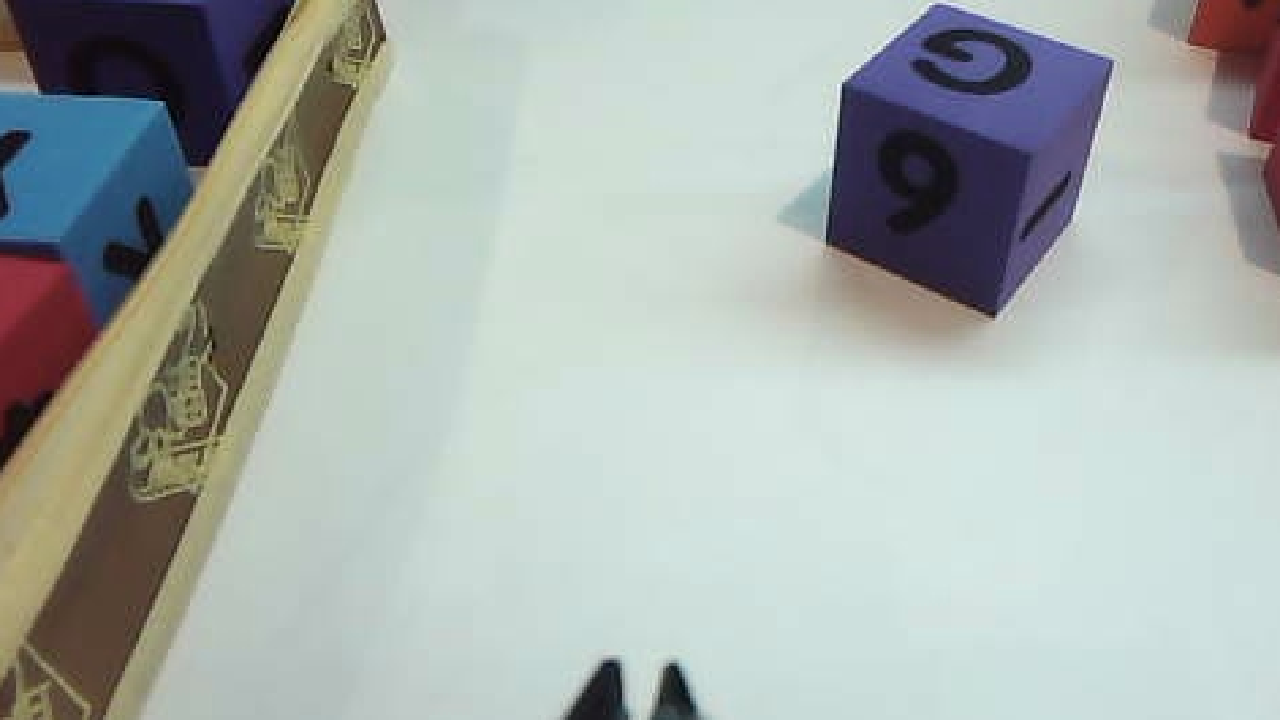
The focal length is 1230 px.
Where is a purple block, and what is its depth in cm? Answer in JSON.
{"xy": [966, 131], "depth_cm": 28.1}
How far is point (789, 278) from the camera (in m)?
0.312
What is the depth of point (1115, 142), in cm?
36.8
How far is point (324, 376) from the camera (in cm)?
27.8
